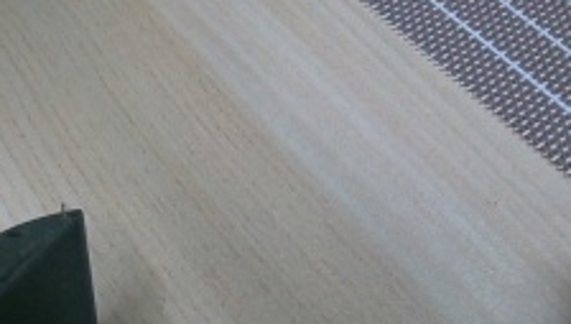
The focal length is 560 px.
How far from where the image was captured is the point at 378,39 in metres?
0.128

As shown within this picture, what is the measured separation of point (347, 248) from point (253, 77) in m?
0.044

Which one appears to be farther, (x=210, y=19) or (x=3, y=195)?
(x=210, y=19)

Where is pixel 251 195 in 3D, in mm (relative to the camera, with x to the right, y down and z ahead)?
(-7, 7, 110)

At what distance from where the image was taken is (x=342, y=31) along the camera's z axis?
5.08 inches

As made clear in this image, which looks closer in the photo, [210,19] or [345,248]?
[345,248]

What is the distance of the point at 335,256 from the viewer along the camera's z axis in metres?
0.102

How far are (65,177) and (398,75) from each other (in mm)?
73

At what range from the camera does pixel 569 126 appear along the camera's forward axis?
0.373 ft

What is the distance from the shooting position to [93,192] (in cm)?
11.1

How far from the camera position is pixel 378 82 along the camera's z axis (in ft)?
0.398

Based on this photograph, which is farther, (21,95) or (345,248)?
(21,95)

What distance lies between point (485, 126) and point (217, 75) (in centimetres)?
5.9

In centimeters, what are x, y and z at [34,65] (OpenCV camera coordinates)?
(-5.6, -2.2, 12.8)

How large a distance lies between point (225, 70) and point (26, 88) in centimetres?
4.4

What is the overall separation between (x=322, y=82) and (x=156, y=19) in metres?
0.043

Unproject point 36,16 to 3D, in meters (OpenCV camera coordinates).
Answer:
(-0.059, -0.034, 0.135)

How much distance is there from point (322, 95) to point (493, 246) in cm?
4.7

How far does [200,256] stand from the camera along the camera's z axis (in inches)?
4.08

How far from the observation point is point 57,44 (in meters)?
0.131

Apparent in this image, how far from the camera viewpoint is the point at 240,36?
130 mm
